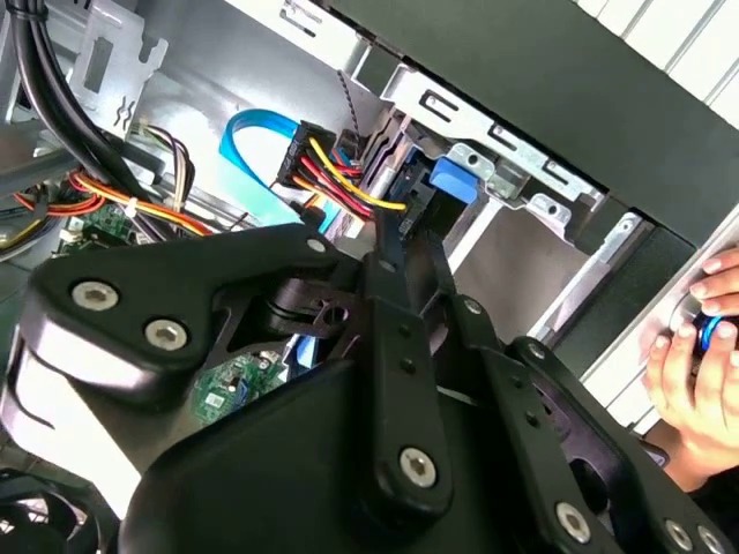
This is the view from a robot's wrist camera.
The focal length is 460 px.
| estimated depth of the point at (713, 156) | 5.6 inches |
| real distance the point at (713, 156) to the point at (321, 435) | 5.9 inches |
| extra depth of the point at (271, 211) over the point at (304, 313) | 1.9 inches |
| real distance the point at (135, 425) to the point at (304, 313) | 1.9 inches |
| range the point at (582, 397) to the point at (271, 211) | 4.3 inches |
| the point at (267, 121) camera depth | 7.1 inches |
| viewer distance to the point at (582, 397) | 4.3 inches |
